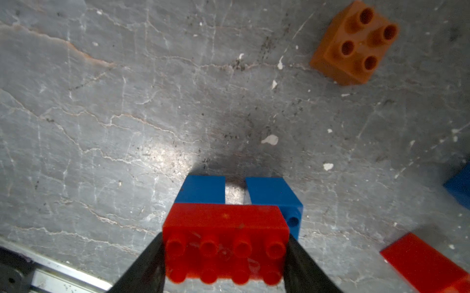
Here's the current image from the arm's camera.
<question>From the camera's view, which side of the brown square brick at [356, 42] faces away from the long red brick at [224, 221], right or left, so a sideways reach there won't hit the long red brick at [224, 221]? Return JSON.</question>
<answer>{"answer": "right"}</answer>
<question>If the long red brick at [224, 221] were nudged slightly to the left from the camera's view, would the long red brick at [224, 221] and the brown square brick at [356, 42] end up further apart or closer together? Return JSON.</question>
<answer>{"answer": "further apart"}</answer>
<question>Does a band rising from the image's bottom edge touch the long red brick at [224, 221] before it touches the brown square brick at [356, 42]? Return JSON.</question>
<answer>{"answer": "yes"}</answer>
